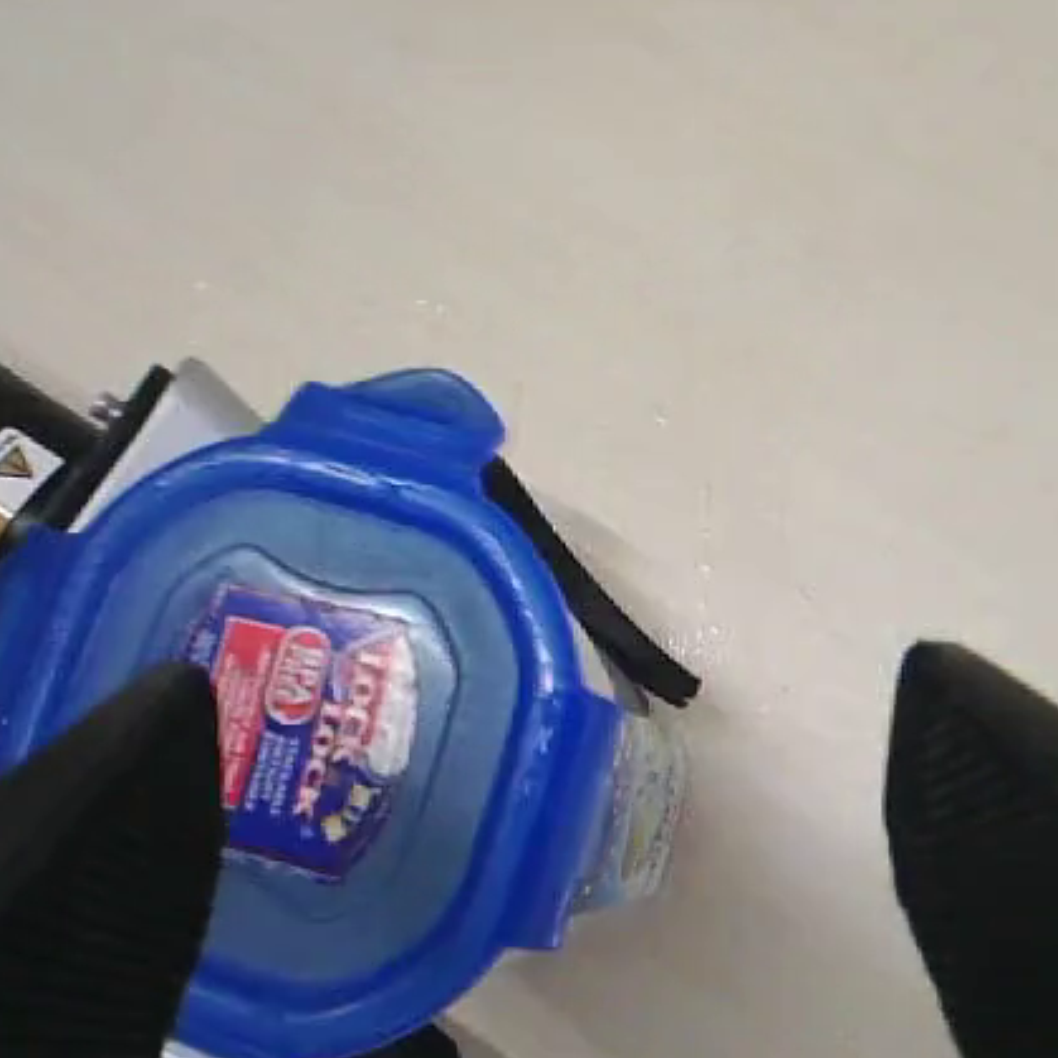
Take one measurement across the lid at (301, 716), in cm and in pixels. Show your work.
Actual size: about 9.0 cm
Edge pixels: (165, 467), (455, 997)
Apparent size = sqrt((455 - 165)^2 + (997 - 467)^2) = 604 px
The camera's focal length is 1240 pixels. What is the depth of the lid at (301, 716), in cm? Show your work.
Depth = focal length * actual size / apparent size = 1240 * 9.0 / 604 = 18.5 cm
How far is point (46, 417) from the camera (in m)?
0.271
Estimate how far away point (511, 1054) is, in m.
0.323
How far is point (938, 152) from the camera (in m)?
0.368
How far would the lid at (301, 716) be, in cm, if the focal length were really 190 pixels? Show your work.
Depth = focal length * actual size / apparent size = 190 * 9.0 / 604 = 2.8 cm
